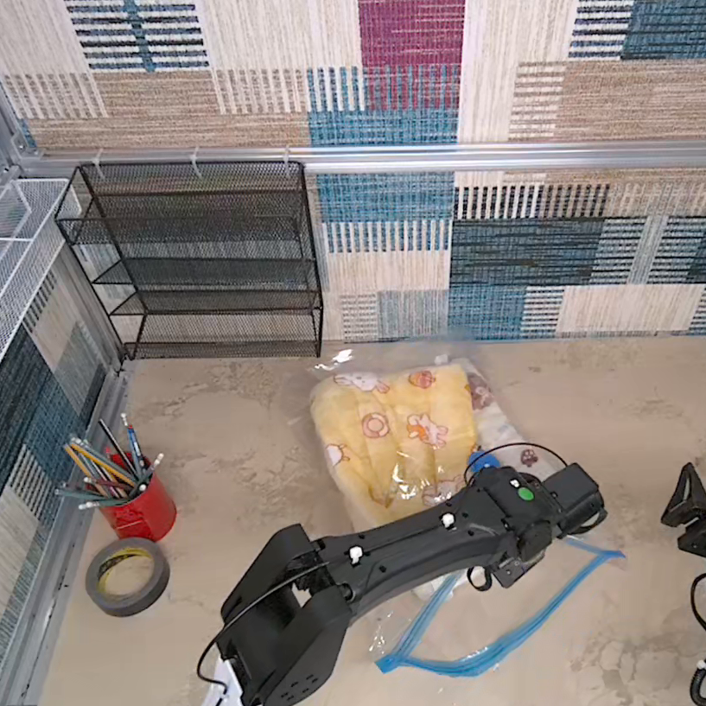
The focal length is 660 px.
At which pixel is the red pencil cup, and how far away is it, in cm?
(157, 514), 96.5 cm
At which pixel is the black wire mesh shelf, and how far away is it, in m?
(178, 254), 1.107 m
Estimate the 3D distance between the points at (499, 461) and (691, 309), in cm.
51.6
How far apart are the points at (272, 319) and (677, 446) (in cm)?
74.9
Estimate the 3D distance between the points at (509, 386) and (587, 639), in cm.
44.7
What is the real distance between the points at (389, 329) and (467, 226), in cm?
25.9
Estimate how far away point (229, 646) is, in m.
0.55
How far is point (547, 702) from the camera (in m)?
0.83
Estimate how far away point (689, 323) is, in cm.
124.6
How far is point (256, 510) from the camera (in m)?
1.01
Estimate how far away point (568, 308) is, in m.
1.22
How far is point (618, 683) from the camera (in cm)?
84.9
